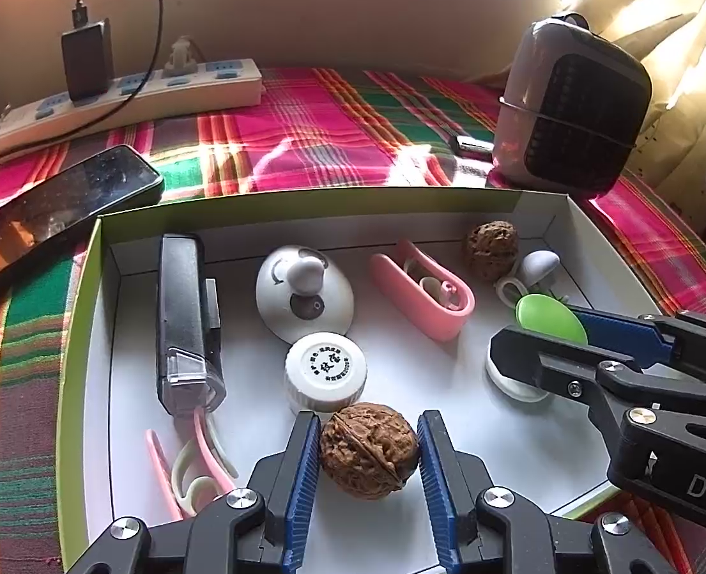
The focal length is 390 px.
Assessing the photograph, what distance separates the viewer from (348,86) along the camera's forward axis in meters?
0.368

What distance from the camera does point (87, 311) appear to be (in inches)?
4.41

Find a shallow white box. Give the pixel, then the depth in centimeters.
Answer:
(99,348), 11.8 centimeters

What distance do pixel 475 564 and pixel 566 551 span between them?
0.019 meters

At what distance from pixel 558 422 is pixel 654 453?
0.275 feet

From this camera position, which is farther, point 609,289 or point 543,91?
point 543,91

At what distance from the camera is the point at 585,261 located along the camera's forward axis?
192mm

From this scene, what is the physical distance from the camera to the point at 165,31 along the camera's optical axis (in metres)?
0.341

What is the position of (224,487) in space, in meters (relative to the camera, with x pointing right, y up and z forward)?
(-0.035, -0.053, 0.093)

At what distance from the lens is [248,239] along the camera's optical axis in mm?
164

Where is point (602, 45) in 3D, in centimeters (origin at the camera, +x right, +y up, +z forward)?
(16.4, 16.9, 19.0)

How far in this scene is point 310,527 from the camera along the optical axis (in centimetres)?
10.3

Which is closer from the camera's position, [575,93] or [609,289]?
[609,289]

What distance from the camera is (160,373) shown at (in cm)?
10.4

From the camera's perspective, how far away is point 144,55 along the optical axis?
13.81 inches

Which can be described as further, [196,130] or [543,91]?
[196,130]

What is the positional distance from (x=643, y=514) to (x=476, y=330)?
0.383 feet

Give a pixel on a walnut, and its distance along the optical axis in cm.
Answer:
(368,451), 9.8 cm

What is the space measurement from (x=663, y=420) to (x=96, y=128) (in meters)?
0.373

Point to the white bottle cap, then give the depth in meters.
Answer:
(325, 364), 0.124 meters
